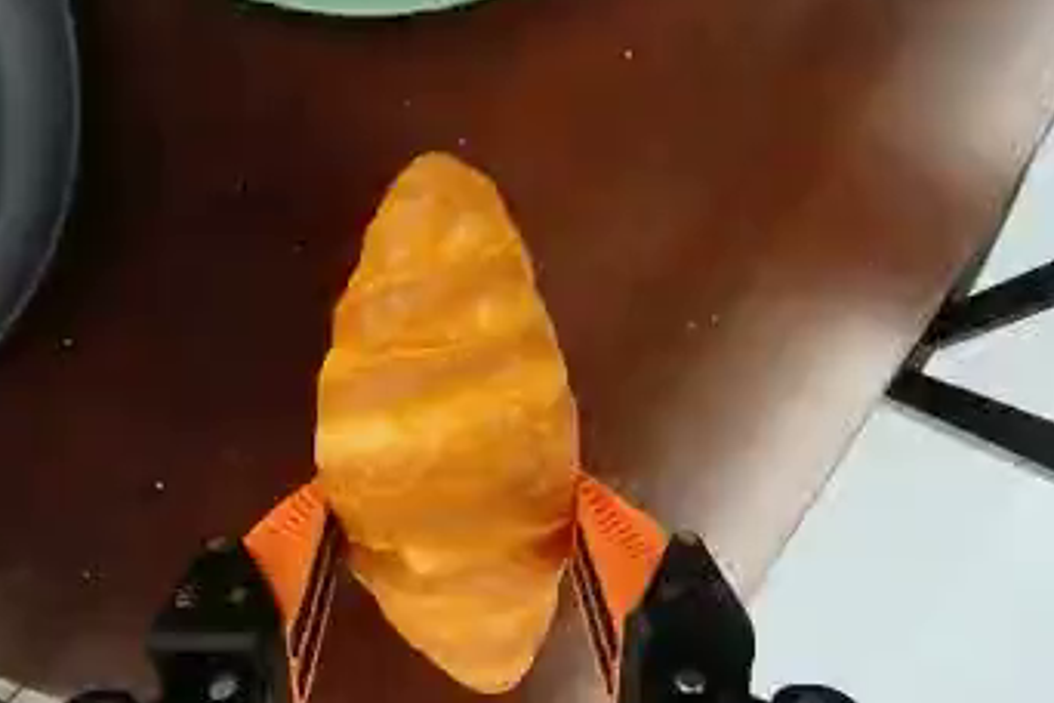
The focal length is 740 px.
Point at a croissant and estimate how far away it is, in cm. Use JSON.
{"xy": [448, 396], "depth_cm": 15.9}
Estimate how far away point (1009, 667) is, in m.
1.204
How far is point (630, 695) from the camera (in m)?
0.135
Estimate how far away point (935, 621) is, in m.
1.170
